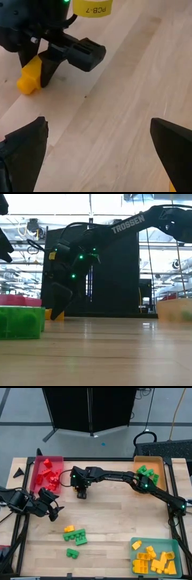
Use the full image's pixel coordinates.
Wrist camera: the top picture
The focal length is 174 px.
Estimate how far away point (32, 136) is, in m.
0.082
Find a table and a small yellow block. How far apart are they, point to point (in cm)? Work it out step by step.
Table: at (65, 122), depth ≈ 26.5 cm
Small yellow block: at (29, 76), depth ≈ 26.6 cm
Offset across the image ≈ 9.0 cm
Depth offset = 26.6 - 26.5 = 0.1 cm
Total distance = √(offset across the image² + depth offset²) = √(9.0² + 0.1²) = 9.0 cm
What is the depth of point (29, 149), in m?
0.080
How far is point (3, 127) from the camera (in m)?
0.258
